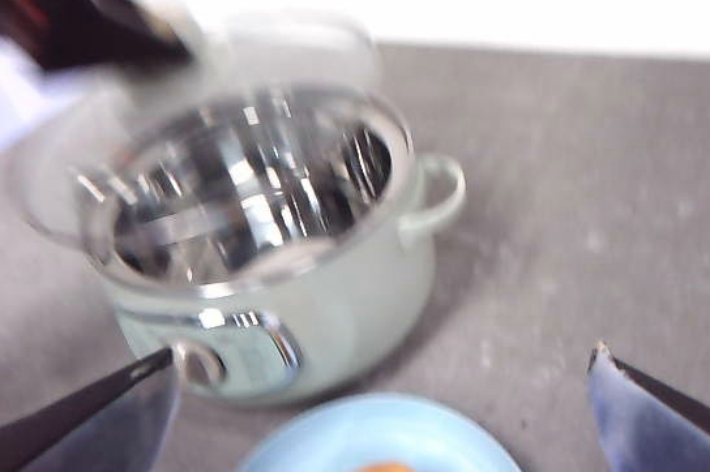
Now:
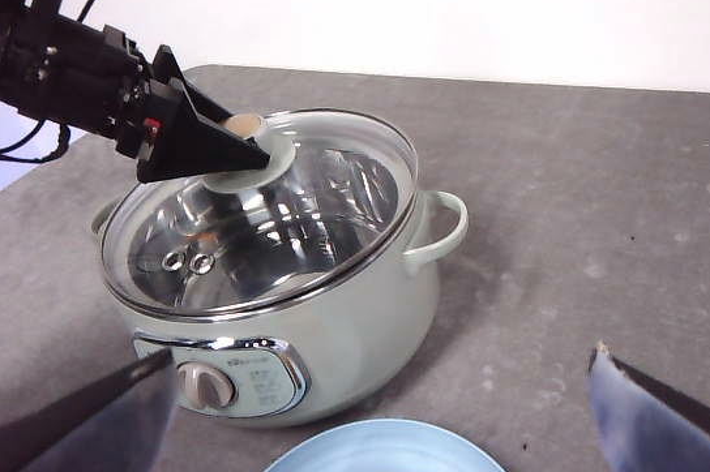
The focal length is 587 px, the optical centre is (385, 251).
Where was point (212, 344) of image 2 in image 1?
[201, 323]
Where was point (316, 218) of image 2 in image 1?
[307, 189]
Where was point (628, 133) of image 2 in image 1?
[630, 100]
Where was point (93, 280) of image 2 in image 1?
[78, 254]
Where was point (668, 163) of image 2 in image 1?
[672, 131]
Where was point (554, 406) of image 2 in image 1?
[553, 384]
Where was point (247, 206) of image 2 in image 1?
[236, 178]
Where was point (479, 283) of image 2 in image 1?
[477, 255]
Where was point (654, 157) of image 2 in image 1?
[657, 125]
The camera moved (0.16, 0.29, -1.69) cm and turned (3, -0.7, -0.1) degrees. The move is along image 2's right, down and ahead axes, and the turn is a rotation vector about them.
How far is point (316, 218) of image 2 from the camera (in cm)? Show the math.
Same point in image 1: (307, 189)
Lens distortion: small
Without the rotation = (307, 189) rotated by (-3, 0.7, 0.1) degrees = (315, 220)
Disparity in y = 220 - 218 = 2 px, too small to triangulate
Depth by eye: about 52.8 cm
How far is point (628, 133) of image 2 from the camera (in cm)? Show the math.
Same point in image 1: (630, 100)
Lens distortion: small
Without the rotation = (630, 100) rotated by (-3, 0.7, 0.1) degrees = (636, 132)
Disparity in x = 636 - 628 = 8 px, too small to triangulate
Depth by eye: about 65.9 cm
